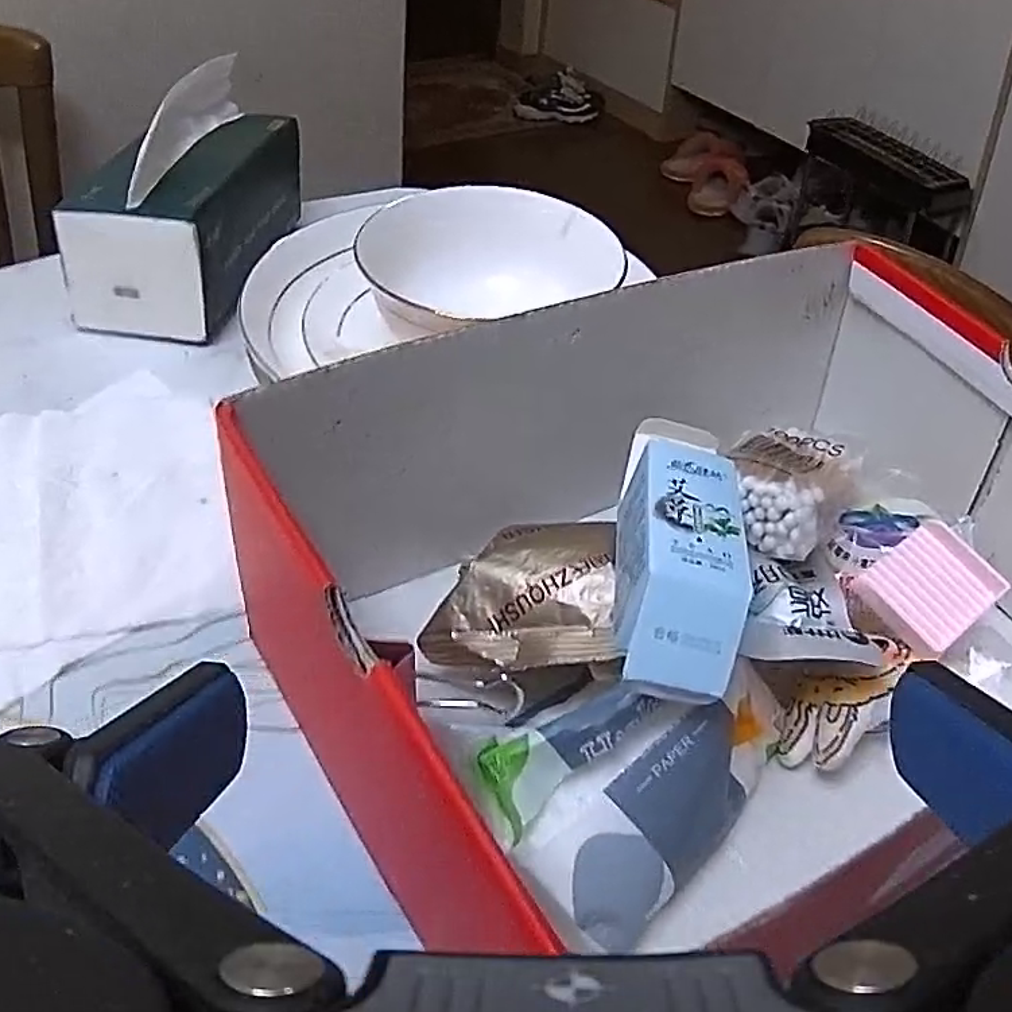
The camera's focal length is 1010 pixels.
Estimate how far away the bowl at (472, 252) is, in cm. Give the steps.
True size ≈ 10.9 cm
Edges: (365, 277), (601, 221)
Size in the image = √((601 - 365)² + (277 - 221)²) = 243 px
Distance from the camera = focal length × true size / size in the image = 1010 × 10.9 / 243 = 45.3 cm
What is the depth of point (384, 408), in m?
0.329
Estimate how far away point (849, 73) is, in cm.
210.0
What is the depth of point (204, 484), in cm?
41.3
